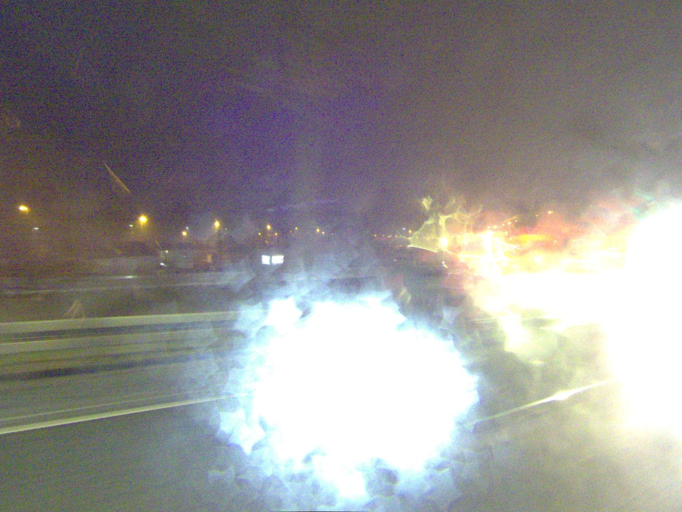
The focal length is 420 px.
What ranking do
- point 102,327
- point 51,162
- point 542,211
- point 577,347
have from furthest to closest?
point 542,211
point 51,162
point 102,327
point 577,347

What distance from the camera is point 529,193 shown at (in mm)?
22826

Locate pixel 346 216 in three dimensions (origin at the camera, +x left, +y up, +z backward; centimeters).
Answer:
(-22, 157, -1742)

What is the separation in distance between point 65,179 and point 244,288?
5.23m

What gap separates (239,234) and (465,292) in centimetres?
1357

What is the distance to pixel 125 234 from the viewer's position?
29.4 ft

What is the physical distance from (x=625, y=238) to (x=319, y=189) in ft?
38.7

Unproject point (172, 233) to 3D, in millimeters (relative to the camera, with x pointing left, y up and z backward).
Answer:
(4074, 531, -9962)

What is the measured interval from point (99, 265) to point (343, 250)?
1091 cm

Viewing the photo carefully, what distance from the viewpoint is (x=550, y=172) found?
1426 centimetres

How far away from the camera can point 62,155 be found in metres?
10.4

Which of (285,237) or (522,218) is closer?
(285,237)

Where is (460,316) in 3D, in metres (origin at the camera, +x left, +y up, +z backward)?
(-1.10, -0.53, -3.90)

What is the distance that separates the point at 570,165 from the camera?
1585cm

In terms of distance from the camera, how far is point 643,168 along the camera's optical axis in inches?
538

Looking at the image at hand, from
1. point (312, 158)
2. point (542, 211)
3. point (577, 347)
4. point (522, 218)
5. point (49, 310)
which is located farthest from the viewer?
point (522, 218)

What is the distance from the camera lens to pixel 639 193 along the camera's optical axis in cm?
1395

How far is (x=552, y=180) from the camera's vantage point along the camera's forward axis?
558 inches

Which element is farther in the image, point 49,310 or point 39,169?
point 39,169

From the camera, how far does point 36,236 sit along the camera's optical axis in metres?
9.31

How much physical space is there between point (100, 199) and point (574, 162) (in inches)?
581

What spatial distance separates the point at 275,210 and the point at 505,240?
13.7m

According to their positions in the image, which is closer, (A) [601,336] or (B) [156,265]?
(A) [601,336]
